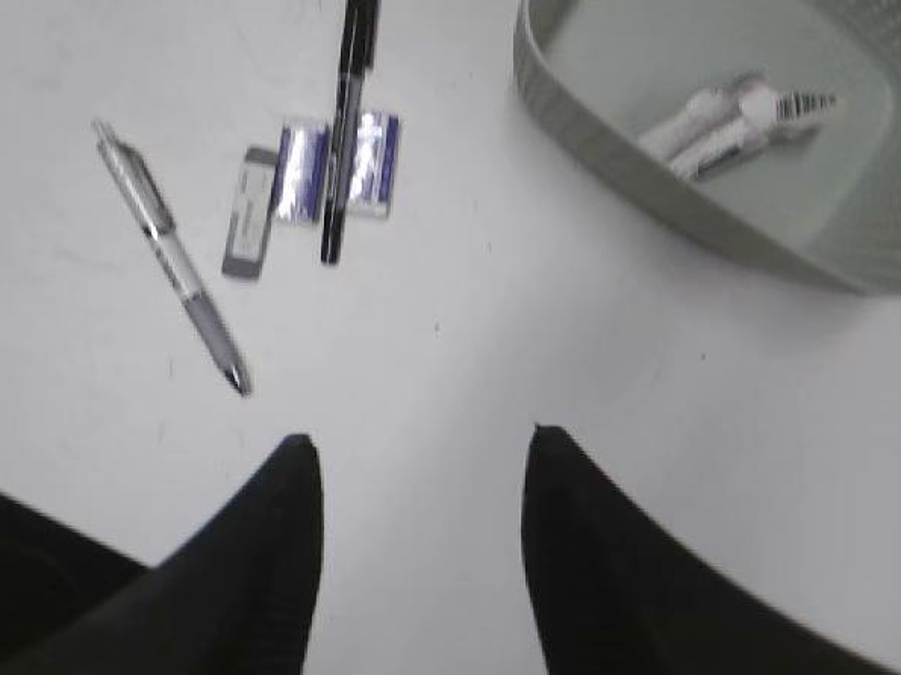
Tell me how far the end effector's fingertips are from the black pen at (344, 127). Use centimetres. 25.3 centimetres
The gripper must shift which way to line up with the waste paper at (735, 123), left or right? right
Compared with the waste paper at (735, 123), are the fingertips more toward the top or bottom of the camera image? bottom
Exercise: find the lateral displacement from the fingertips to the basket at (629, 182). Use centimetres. right by 9.2 centimetres
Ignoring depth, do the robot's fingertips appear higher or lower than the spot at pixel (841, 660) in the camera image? higher
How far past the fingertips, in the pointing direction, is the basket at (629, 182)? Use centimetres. 22.3 centimetres
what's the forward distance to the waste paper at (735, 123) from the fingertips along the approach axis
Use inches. 9.6 inches
